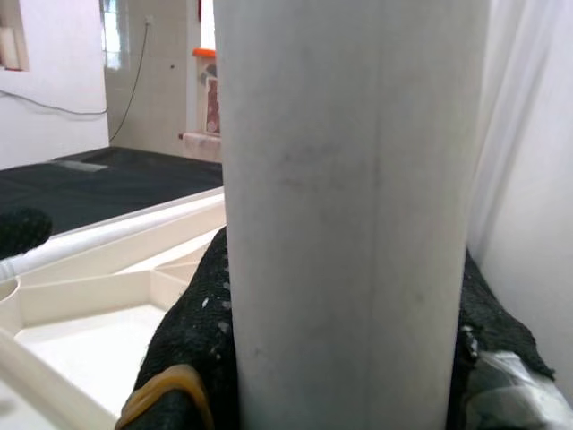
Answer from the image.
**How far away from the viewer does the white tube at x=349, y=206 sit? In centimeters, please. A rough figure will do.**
~5cm

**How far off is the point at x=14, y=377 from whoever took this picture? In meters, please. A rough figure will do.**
~0.24m

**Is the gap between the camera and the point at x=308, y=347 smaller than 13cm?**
yes

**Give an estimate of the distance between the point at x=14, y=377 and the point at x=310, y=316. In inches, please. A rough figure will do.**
~11in

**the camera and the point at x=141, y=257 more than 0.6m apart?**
no

